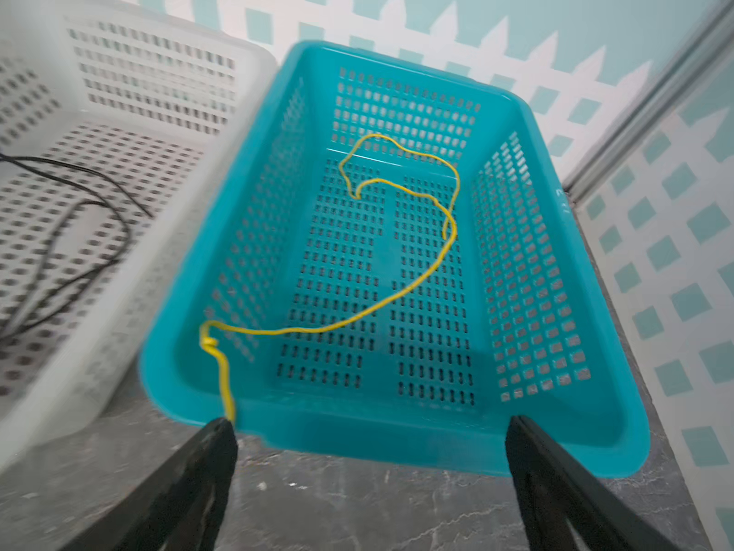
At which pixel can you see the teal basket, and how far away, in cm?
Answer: (x=413, y=445), 14 centimetres
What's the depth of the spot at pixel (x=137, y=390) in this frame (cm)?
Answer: ~23 centimetres
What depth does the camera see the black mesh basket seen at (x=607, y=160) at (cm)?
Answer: I don't see a black mesh basket.
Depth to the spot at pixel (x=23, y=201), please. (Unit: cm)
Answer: ~28 centimetres
